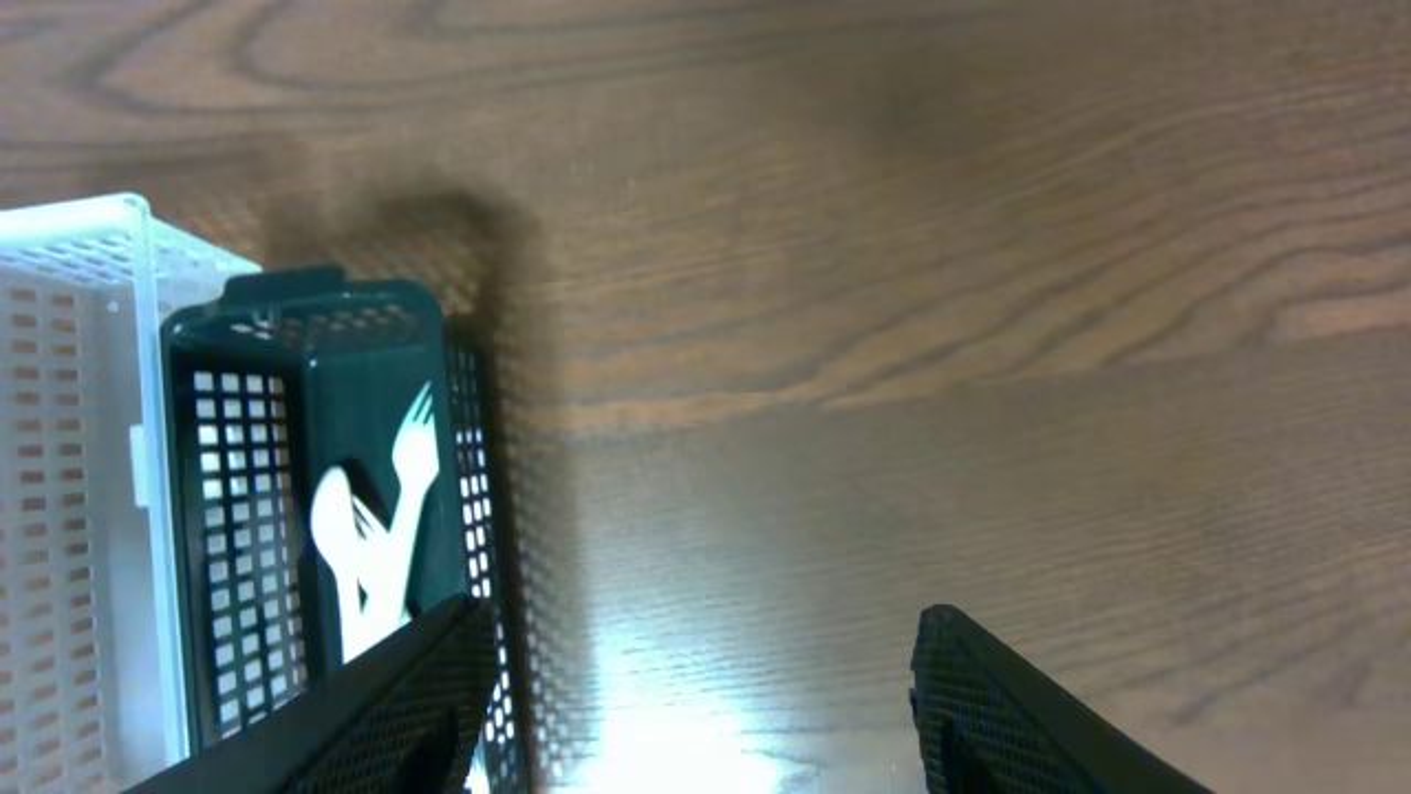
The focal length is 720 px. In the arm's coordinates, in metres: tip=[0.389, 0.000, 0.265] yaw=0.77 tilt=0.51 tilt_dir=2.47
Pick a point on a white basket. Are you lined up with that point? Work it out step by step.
White basket: pixel (104, 267)
Going straight down, the gripper lands at: (740, 502)
Offset right in the picture ≈ -0.324 m
Offset up in the picture ≈ 0.117 m
Picture right, in the arm's axes = (cos(yaw), sin(yaw)) = (cos(0.77), sin(0.77)) = (0.718, 0.696)
Picture up, in the arm's axes = (-sin(yaw), cos(yaw)) = (-0.696, 0.718)
Move = offset right × picture right + offset up × picture up = -0.324 × (0.718, 0.696) + 0.117 × (-0.696, 0.718) = (-0.314, -0.141) m
Target = tip + move = (0.389, 0.000) + (-0.314, -0.141) = (0.075, -0.141) m
Distance to move = √((-0.314)² + (-0.141)²) = 0.344 m
Lined up (within 0.02 m)? 0.344 ≥ 0.02, so no
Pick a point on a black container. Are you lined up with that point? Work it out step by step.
Black container: pixel (305, 356)
Going straight down, the gripper lands at: (740, 502)
Offset right in the picture ≈ -0.230 m
Offset up in the picture ≈ 0.075 m
Picture right, in the arm's axes = (cos(yaw), sin(yaw)) = (cos(0.77), sin(0.77)) = (0.718, 0.696)
Picture up, in the arm's axes = (-sin(yaw), cos(yaw)) = (-0.696, 0.718)
Move = offset right × picture right + offset up × picture up = -0.230 × (0.718, 0.696) + 0.075 × (-0.696, 0.718) = (-0.217, -0.106) m
Target = tip + move = (0.389, 0.000) + (-0.217, -0.106) = (0.172, -0.106) m
Distance to move = √((-0.217)² + (-0.106)²) = 0.242 m
Lined up (within 0.02 m)? 0.242 ≥ 0.02, so no
